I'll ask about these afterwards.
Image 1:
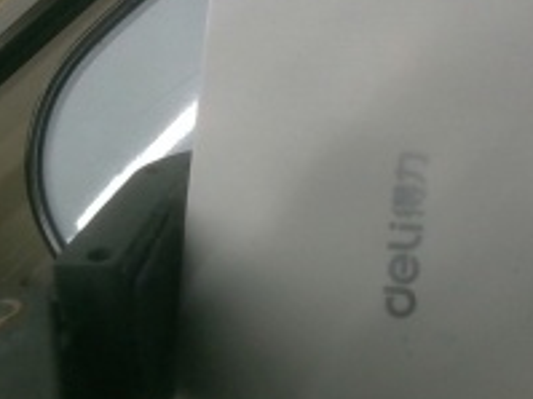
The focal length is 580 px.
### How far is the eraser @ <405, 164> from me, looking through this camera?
82 mm.

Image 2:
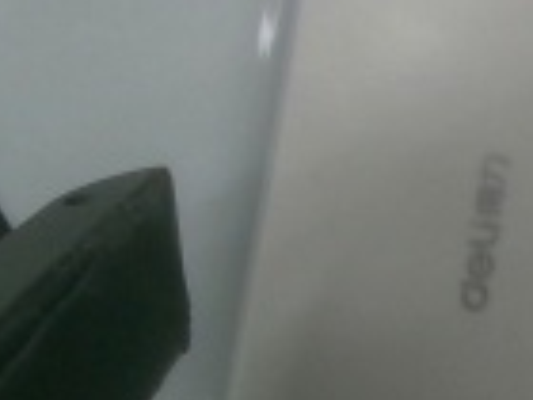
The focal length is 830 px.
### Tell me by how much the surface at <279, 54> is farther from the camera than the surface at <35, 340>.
66 mm.

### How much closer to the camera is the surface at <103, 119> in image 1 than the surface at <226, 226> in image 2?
30 mm.

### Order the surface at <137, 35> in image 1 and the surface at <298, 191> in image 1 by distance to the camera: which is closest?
The surface at <298, 191> in image 1.

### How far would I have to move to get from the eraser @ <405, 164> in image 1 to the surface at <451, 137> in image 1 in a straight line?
8 mm.

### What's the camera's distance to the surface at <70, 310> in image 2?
78 mm.

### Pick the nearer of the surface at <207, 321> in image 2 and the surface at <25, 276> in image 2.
The surface at <25, 276> in image 2.

